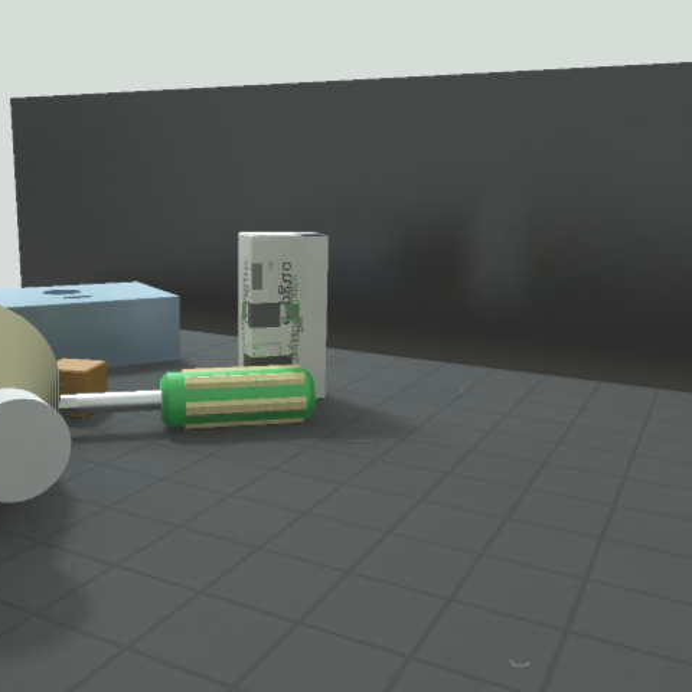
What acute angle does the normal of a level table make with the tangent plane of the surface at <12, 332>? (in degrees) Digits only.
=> 50
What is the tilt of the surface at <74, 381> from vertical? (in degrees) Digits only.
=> 0
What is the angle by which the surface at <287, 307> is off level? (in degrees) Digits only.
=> 90
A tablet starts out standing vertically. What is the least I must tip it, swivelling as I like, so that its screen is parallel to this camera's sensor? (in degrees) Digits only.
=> 12
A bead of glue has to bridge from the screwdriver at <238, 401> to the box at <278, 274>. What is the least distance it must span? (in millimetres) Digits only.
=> 15
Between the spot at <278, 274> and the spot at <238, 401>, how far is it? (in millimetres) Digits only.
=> 71
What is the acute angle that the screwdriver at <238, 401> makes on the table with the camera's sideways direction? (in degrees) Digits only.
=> 16
